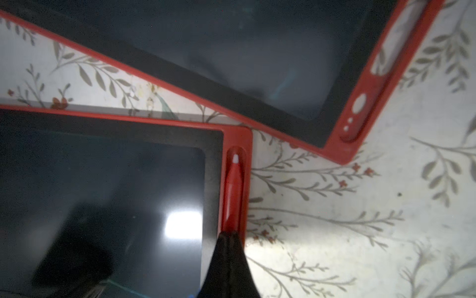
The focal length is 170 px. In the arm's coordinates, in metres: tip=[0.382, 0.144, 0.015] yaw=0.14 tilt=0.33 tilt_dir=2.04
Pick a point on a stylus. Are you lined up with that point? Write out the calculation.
Stylus: at (233, 190)
Spot straight below the gripper: (232, 237)
Error right in the image ≈ 0.001 m
Error up in the image ≈ 0.029 m
Image right, in the arm's axes = (cos(yaw), sin(yaw)) = (cos(0.14), sin(0.14)) = (0.990, 0.140)
Image up, in the arm's axes = (-sin(yaw), cos(yaw)) = (-0.140, 0.990)
Move = error right × image right + error up × image up = 0.001 × (0.990, 0.140) + 0.029 × (-0.140, 0.990) = (-0.003, 0.029) m
Goal = tip + move = (0.382, 0.144) + (-0.003, 0.029) = (0.379, 0.173) m
Distance to move = √((-0.003)² + 0.029²) = 0.029 m
Lined up (within 0.02 m)? 0.029 ≥ 0.02, so no
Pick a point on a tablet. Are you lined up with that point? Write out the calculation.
Tablet: at (102, 180)
Spot straight below the gripper: (232, 237)
Error right in the image ≈ -0.076 m
Error up in the image ≈ 0.031 m
Image right, in the arm's axes = (cos(yaw), sin(yaw)) = (cos(0.14), sin(0.14)) = (0.990, 0.140)
Image up, in the arm's axes = (-sin(yaw), cos(yaw)) = (-0.140, 0.990)
Move = error right × image right + error up × image up = -0.076 × (0.990, 0.140) + 0.031 × (-0.140, 0.990) = (-0.080, 0.020) m
Goal = tip + move = (0.382, 0.144) + (-0.080, 0.020) = (0.302, 0.164) m
Distance to move = √((-0.080)² + 0.020²) = 0.082 m
Lined up (within 0.02 m)? 0.082 ≥ 0.02, so no
